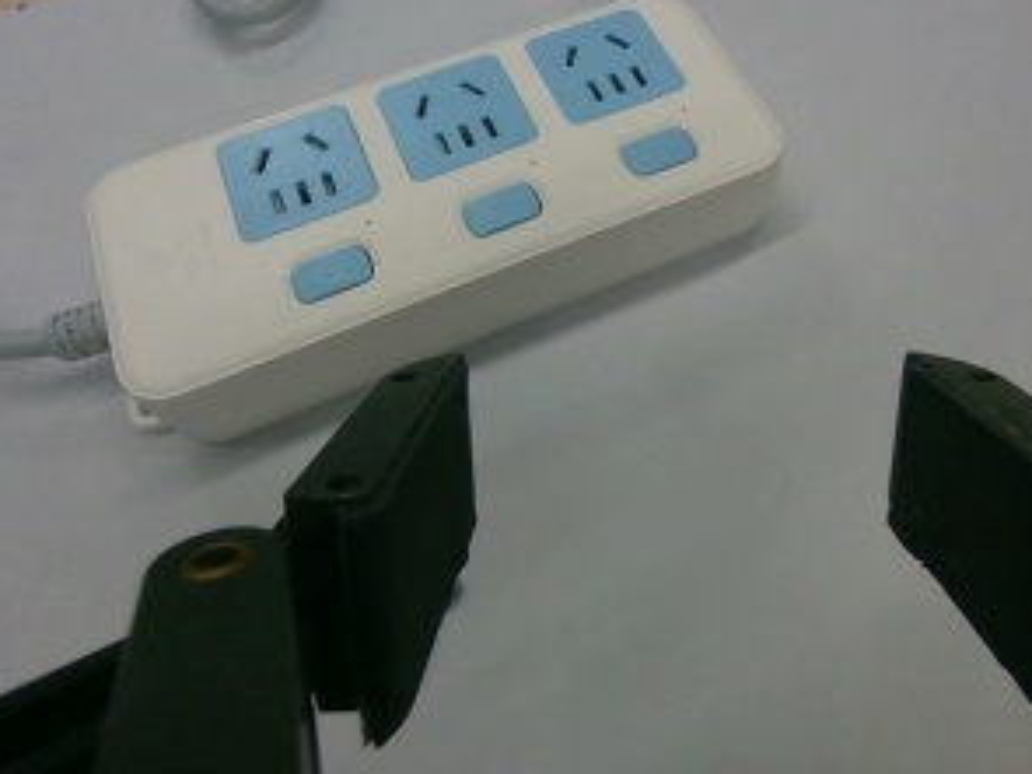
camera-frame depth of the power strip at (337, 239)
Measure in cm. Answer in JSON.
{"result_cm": 17.9}
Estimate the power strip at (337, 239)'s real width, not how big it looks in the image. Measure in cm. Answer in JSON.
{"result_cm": 7.4}
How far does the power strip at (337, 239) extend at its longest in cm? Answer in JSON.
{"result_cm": 16.5}
